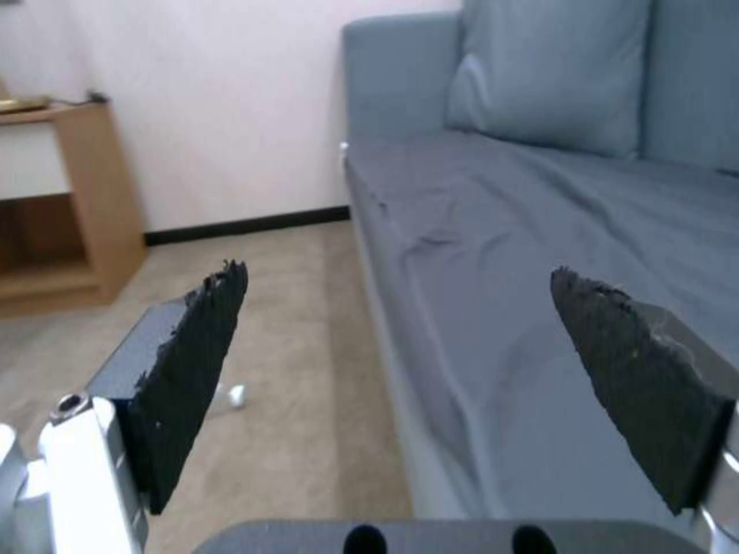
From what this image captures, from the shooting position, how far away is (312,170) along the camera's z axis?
153.5 cm

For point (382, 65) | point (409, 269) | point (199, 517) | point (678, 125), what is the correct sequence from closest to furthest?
point (409, 269) → point (199, 517) → point (678, 125) → point (382, 65)

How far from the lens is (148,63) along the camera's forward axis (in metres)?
1.318

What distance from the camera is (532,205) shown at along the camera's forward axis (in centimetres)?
63.6

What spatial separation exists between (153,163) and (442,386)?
1475 millimetres

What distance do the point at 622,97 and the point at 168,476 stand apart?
1006mm

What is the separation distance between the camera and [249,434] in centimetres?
74.4

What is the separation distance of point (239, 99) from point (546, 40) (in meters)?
1.052

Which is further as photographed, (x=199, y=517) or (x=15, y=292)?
(x=15, y=292)

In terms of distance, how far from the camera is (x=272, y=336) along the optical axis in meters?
1.000

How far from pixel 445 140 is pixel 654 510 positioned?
3.236 feet

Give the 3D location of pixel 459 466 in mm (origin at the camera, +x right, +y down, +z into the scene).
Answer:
(66, 104, 276)

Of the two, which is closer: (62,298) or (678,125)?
(678,125)

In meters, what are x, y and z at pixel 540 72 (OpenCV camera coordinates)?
(0.426, -0.390, 0.933)

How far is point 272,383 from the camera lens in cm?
85.6

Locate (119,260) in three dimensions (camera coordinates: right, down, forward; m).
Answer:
(-0.856, -0.049, 1.266)

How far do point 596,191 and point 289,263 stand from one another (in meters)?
0.969

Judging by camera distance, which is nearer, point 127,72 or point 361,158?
point 361,158

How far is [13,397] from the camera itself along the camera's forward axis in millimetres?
866

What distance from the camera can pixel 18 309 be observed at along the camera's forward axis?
1148 mm

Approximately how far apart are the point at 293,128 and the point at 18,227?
3.286 feet

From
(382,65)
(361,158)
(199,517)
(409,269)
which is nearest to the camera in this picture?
(409,269)

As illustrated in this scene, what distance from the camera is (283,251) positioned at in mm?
1410
